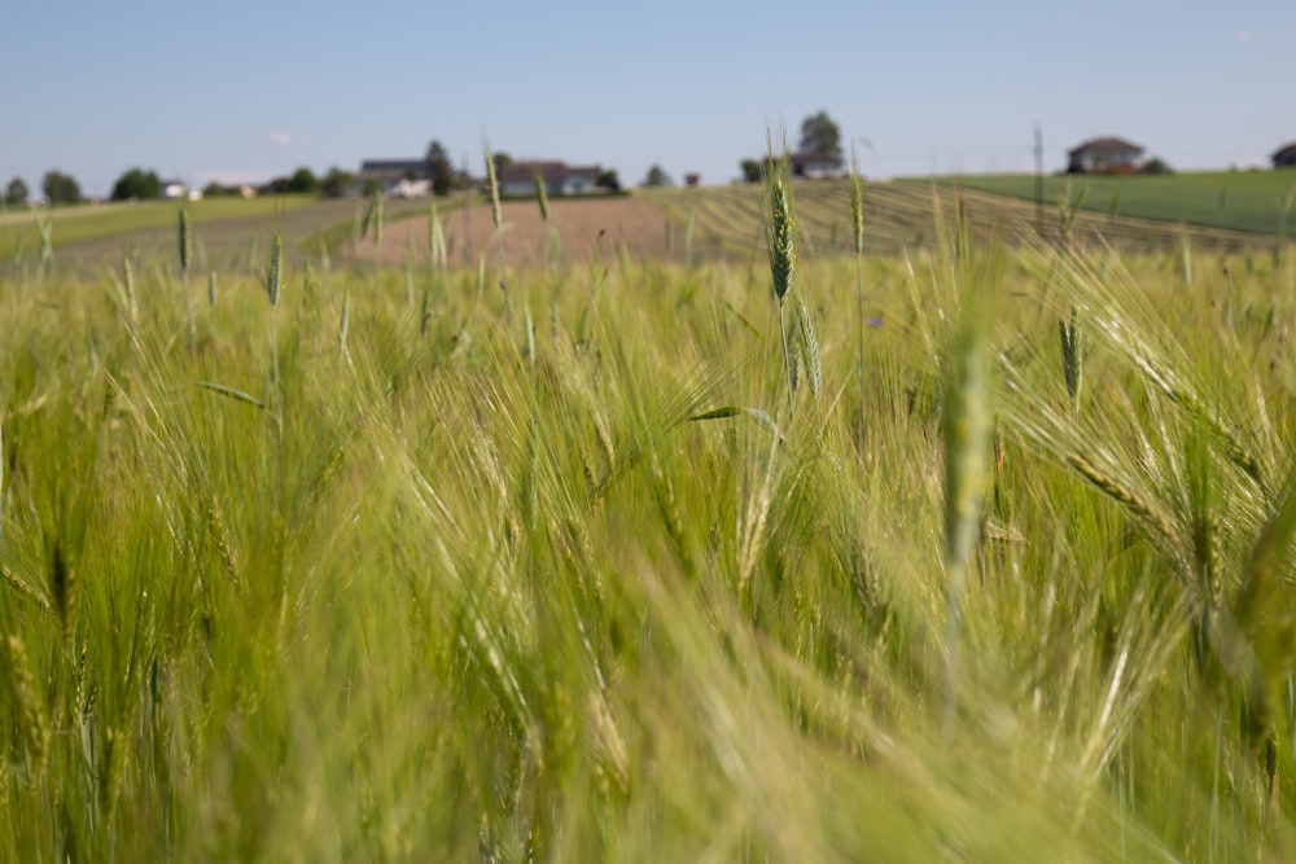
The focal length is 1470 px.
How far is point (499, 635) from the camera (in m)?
0.983
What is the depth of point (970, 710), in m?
0.972
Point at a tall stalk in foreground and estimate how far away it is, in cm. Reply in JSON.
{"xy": [964, 481], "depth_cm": 95.7}
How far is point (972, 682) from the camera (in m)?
0.974
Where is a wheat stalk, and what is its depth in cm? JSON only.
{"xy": [782, 249], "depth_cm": 102.3}
